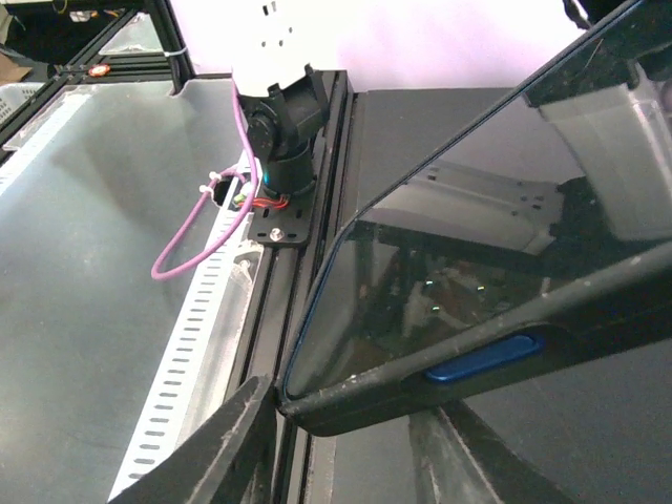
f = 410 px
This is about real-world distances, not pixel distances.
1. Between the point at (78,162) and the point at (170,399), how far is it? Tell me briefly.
Around 43.7cm.
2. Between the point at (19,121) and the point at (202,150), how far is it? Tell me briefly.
Around 37.9cm.
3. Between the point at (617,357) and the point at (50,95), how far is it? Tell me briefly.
Around 96.0cm.
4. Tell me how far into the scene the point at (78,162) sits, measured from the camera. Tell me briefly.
The point at (78,162) sits about 61.2cm away.
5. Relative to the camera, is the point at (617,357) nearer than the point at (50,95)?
yes
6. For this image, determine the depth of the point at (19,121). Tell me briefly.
Approximately 70.9cm.
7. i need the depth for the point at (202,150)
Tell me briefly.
It's about 60.2cm away.
